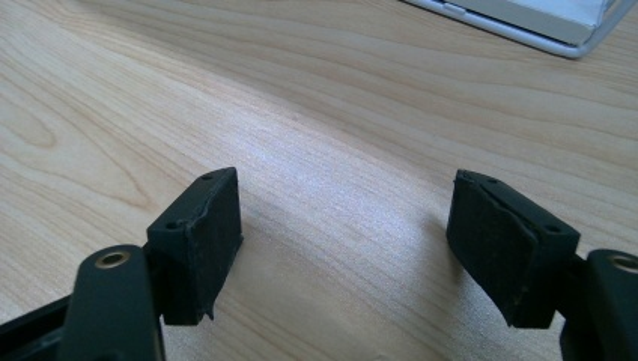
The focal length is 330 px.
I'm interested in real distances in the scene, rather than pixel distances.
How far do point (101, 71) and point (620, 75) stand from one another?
0.733ft

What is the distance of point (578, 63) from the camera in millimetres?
143

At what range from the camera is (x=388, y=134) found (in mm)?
124

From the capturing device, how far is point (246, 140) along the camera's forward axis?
0.123 metres

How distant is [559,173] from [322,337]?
10.1 cm

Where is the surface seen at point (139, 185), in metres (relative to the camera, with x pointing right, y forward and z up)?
(-0.063, 0.114, -0.001)

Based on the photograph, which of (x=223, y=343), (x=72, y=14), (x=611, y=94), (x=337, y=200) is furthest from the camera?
(x=72, y=14)

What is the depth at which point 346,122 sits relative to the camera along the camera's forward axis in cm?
12.7

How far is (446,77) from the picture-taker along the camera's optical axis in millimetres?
139

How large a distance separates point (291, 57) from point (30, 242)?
11.6 cm

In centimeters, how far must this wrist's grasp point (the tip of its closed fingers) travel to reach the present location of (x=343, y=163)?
1.6

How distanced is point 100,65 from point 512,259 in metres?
0.168

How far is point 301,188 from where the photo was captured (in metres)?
0.113

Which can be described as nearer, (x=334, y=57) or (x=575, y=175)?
(x=575, y=175)

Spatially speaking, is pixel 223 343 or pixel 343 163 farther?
pixel 343 163

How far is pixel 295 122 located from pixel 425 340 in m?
0.086

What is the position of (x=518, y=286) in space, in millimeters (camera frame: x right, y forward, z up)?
(41, 67, -22)

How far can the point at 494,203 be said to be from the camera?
75 millimetres

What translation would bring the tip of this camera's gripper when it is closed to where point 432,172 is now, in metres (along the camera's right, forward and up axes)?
(0.032, 0.005, 0.012)

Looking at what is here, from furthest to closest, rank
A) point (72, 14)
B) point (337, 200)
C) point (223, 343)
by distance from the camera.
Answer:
point (72, 14), point (337, 200), point (223, 343)

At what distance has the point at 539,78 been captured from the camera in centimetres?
13.9

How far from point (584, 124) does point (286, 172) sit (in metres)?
0.118

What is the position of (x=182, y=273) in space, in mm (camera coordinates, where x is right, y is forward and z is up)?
(-27, 64, -18)

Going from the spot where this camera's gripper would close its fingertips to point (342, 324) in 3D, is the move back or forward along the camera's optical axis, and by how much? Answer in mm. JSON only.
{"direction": "back", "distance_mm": 19}

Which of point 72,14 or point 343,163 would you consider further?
point 72,14

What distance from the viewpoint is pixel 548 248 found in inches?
2.44

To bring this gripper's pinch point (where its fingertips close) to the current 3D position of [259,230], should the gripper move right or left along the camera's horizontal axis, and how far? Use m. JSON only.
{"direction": "left", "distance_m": 0.028}
